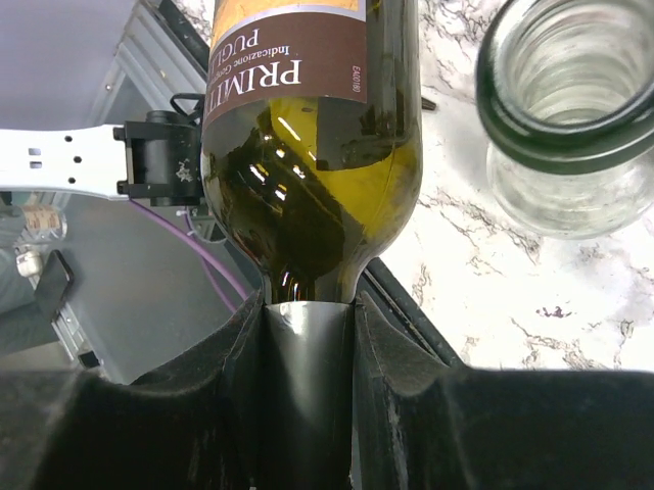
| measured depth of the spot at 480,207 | 34.9 cm |
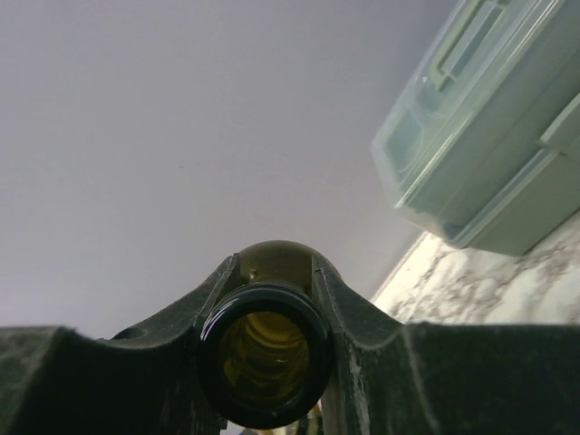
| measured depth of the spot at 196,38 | 52.8 cm |
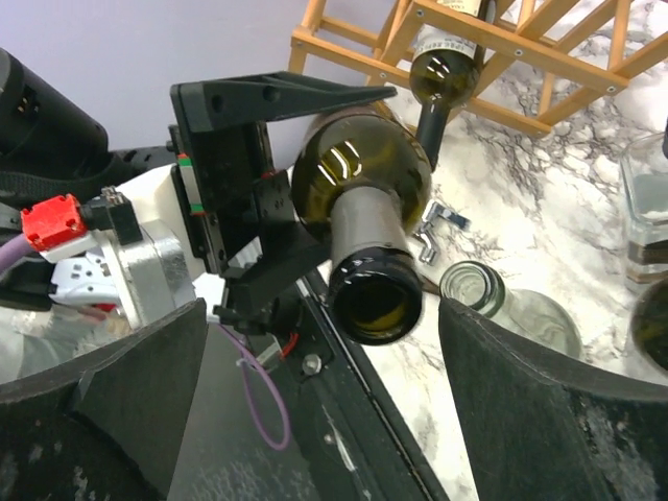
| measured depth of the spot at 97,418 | 8.1 cm |
